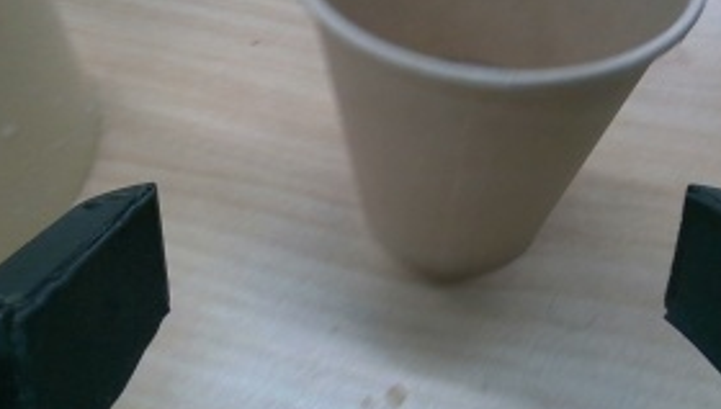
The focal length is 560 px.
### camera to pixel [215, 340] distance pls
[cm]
Close to 14.5 cm.

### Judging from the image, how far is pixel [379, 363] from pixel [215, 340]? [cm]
Roughly 4.2 cm in a straight line.

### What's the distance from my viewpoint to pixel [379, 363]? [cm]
It's about 14.1 cm away.

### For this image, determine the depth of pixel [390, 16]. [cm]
Close to 14.3 cm.

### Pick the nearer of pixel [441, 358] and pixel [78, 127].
Pixel [441, 358] is nearer the lens.

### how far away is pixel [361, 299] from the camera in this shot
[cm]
Roughly 15.0 cm.

